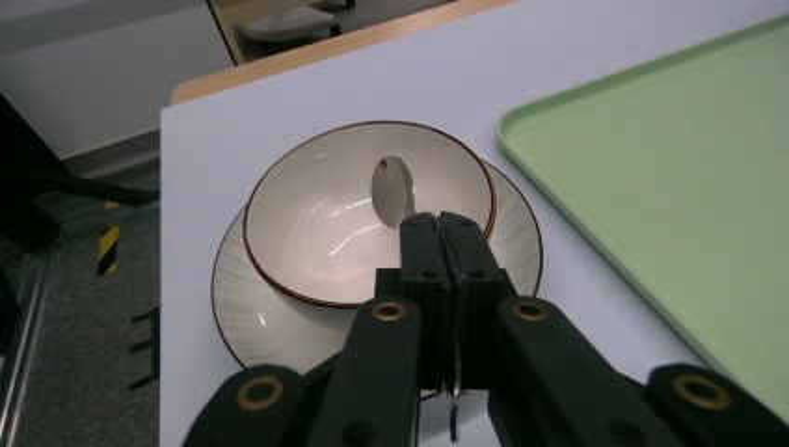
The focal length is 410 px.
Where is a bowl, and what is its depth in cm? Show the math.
Location: (296, 243)
Endpoints: (256, 265), (468, 148)
Size in the image = √((468 − 256)² + (265 − 148)²) = 242 px
Real size ≈ 11.4 cm
Depth = focal length × real size / size in the image = 410 × 11.4 / 242 = 19.3 cm
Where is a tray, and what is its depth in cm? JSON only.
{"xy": [654, 149], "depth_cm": 28.4}
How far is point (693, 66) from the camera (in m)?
0.346
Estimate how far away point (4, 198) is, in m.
1.043
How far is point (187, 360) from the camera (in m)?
0.225
